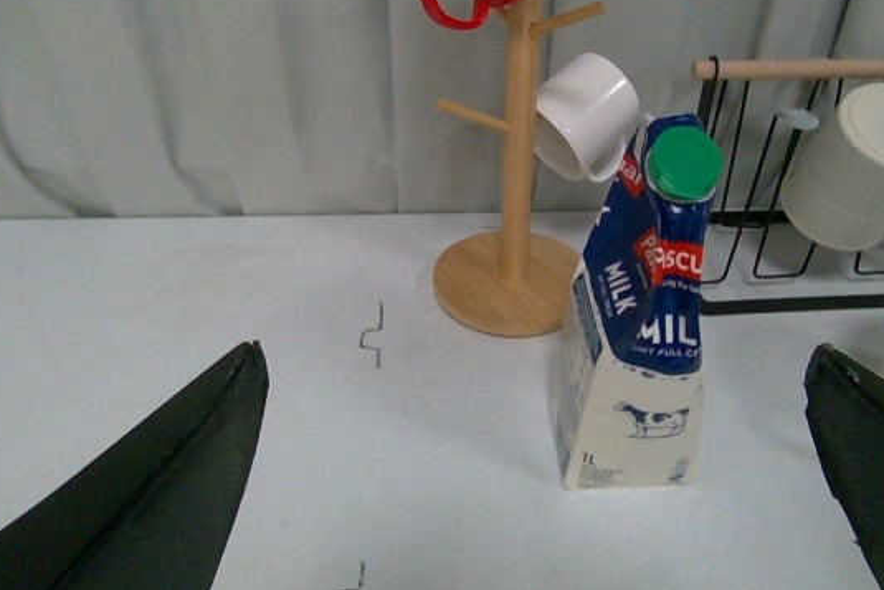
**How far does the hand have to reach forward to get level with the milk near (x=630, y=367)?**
14.6 cm

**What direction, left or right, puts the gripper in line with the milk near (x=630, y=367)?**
Right

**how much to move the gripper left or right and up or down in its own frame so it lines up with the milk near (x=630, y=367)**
Right by 6.7 cm, down by 14.2 cm

